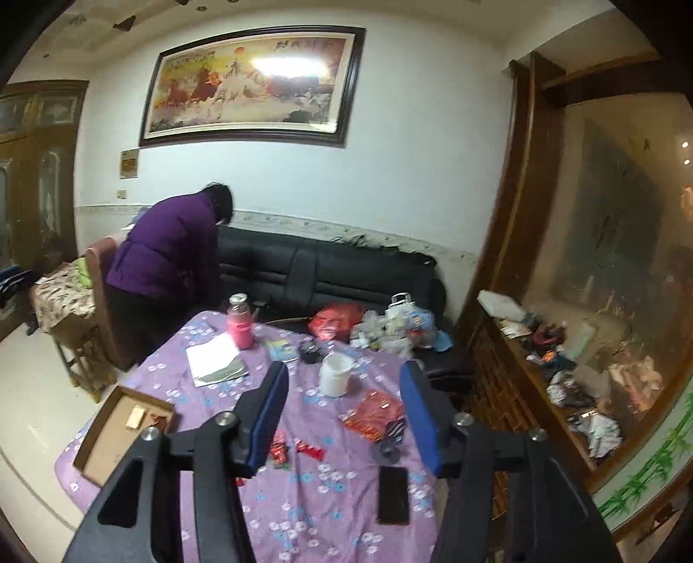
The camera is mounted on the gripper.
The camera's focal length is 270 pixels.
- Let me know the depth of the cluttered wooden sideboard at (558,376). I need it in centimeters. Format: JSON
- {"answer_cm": 73.8}
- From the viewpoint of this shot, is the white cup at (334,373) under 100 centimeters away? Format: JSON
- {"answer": true}
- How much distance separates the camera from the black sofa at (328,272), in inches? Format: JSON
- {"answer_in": 69.4}
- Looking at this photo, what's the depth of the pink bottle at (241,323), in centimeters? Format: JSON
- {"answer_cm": 80.6}
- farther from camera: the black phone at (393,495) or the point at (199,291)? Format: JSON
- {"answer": "point at (199,291)"}
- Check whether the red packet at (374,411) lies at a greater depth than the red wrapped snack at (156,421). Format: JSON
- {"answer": true}
